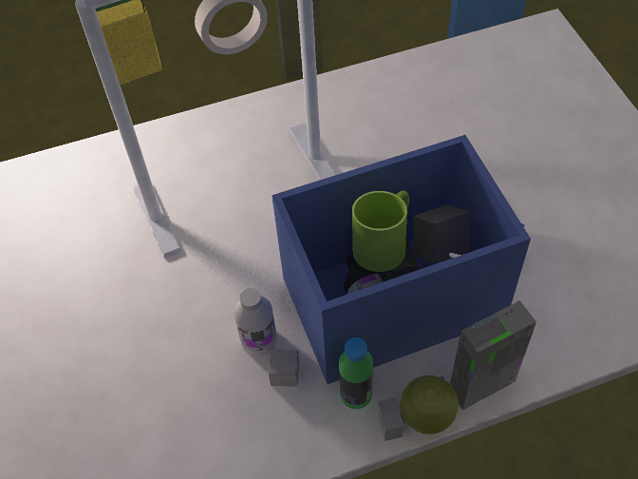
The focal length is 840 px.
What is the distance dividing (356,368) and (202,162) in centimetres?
55.0

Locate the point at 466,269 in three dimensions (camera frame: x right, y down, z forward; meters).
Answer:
(0.198, 0.040, 1.125)

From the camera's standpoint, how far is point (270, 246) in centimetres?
139.8

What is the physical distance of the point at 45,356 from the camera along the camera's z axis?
1299mm

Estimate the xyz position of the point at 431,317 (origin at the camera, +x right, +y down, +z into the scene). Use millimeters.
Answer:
(161, 112, 1203)

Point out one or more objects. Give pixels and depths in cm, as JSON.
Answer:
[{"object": "bottle", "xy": [356, 373], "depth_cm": 113.9}, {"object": "mug", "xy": [380, 242], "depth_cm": 115.4}, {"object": "box", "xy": [441, 233], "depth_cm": 120.0}]

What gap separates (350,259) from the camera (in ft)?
4.321

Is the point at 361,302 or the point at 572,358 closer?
the point at 361,302

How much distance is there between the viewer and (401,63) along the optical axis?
1.630 metres

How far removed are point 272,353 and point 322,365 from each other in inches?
3.00

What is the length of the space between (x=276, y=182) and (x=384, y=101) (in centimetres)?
27.2

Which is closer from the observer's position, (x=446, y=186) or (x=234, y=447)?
(x=234, y=447)

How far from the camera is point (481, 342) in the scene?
1077mm

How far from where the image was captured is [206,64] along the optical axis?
9.503ft

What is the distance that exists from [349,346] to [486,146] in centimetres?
55.5

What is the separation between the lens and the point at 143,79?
112.81 inches

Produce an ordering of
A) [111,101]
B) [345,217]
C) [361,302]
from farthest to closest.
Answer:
[345,217], [111,101], [361,302]

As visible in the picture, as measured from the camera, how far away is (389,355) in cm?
125.3
